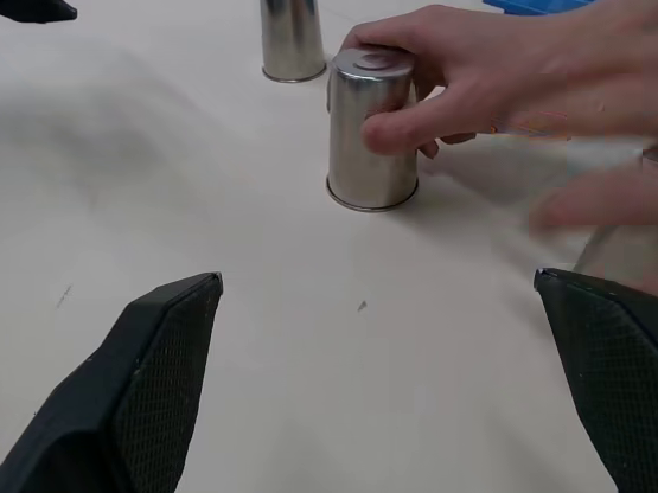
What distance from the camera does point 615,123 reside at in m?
0.173

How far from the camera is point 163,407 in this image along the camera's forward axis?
7.0cm

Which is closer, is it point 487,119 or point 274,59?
point 487,119

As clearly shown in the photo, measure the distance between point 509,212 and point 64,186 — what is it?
29.0 centimetres

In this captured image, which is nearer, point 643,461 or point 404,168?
point 643,461

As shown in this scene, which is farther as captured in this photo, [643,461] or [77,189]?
[77,189]

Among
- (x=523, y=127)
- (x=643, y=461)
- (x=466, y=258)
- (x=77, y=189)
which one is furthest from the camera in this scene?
(x=77, y=189)

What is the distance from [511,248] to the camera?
0.265 metres

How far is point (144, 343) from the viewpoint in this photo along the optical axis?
68 mm

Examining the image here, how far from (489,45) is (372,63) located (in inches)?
2.49

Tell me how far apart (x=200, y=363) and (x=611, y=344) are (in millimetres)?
72

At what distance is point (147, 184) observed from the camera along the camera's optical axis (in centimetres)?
31.5

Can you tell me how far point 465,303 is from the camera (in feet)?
0.782

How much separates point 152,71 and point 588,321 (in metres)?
0.452

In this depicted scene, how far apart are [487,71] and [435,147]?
0.288 ft

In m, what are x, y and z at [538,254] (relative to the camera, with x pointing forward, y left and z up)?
(0.261, -0.117, -0.004)

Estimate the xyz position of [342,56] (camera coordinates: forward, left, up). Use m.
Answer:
(0.270, -0.007, 0.110)

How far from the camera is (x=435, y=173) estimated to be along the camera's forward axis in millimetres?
313

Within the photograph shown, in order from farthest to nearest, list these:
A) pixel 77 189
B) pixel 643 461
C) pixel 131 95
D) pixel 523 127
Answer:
pixel 131 95 > pixel 77 189 > pixel 523 127 > pixel 643 461

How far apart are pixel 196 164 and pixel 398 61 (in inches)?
6.15

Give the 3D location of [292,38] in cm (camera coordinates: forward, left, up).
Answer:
(39.9, 3.2, 17.7)

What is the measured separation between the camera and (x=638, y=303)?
75 millimetres

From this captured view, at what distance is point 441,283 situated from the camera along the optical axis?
0.816 ft
